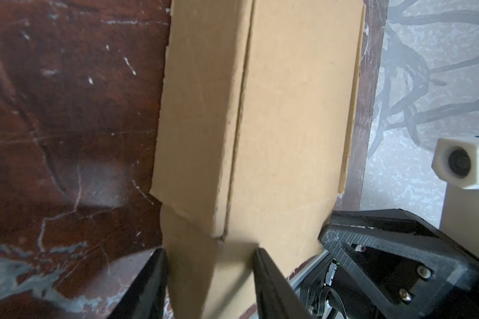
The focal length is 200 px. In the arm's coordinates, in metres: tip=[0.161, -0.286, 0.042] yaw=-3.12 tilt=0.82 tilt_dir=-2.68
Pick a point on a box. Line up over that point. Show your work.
Box: pixel (258, 100)
Spot straight below the gripper: (208, 261)
Offset right in the image: about 0.011 m
Offset up in the image: about 0.068 m
Image right, in the arm's axes = (cos(yaw), sin(yaw)) = (cos(-3.12), sin(-3.12)) = (-1.000, -0.022)
Image up, in the arm's axes = (-sin(yaw), cos(yaw)) = (0.022, -1.000)
Move = offset right * image right + offset up * image up = 0.011 * (-1.000, -0.022) + 0.068 * (0.022, -1.000) = (-0.010, -0.068) m
Goal = tip + move = (0.161, -0.286) + (-0.010, -0.068) = (0.151, -0.354) m
Distance to move = sqrt((-0.010)^2 + (-0.068)^2) = 0.069 m
Lined up before moving (within 0.02 m)? 0.069 >= 0.02, so no
